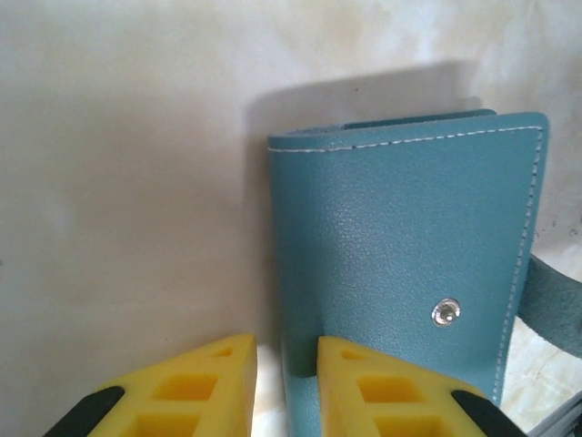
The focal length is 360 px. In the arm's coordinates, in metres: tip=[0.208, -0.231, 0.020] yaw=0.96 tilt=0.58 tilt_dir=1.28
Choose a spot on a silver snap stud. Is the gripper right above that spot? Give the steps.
Silver snap stud: pixel (447, 309)
Spot straight below the gripper: (288, 352)
Offset right in the picture ≈ 0.044 m
Offset up in the picture ≈ 0.007 m
Picture right, in the arm's axes = (cos(yaw), sin(yaw)) = (cos(0.96), sin(0.96)) = (0.574, 0.819)
Picture up, in the arm's axes = (-sin(yaw), cos(yaw)) = (-0.819, 0.574)
Move = offset right × picture right + offset up × picture up = 0.044 × (0.574, 0.819) + 0.007 × (-0.819, 0.574) = (0.020, 0.040) m
Goal = tip + move = (0.208, -0.231) + (0.020, 0.040) = (0.228, -0.191) m
Length of the move = √(0.020² + 0.040²) = 0.045 m
Lined up (within 0.02 m)? 0.045 ≥ 0.02, so no
